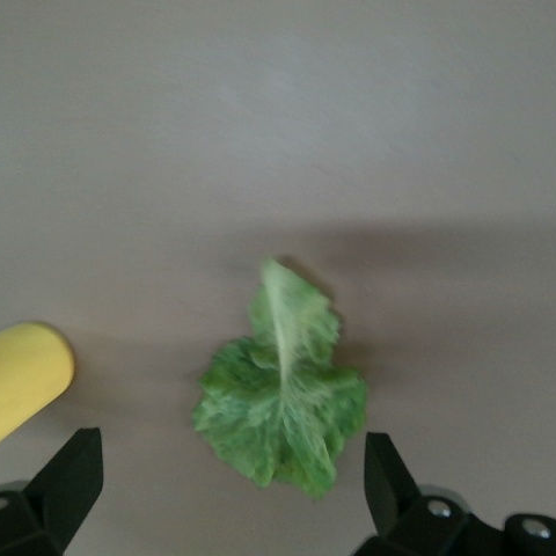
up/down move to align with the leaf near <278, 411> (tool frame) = down by 47 mm
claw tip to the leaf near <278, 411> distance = 148 mm
